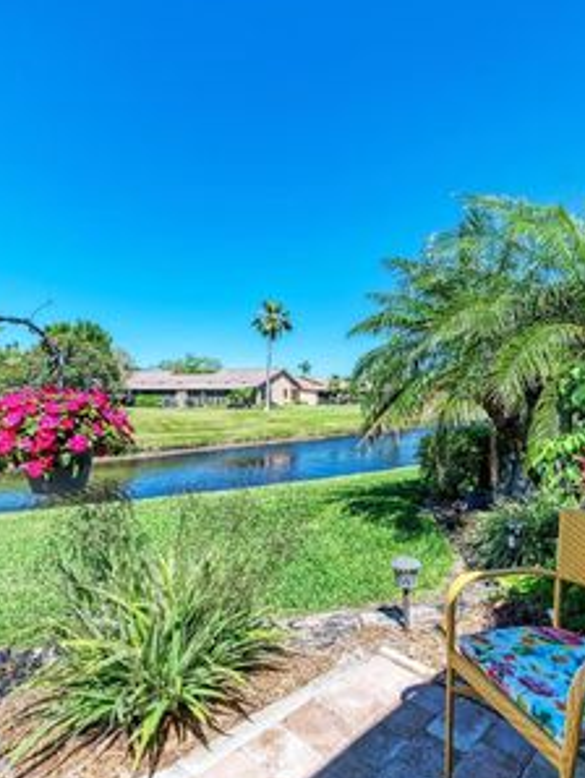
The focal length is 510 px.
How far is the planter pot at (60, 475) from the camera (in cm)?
211.7
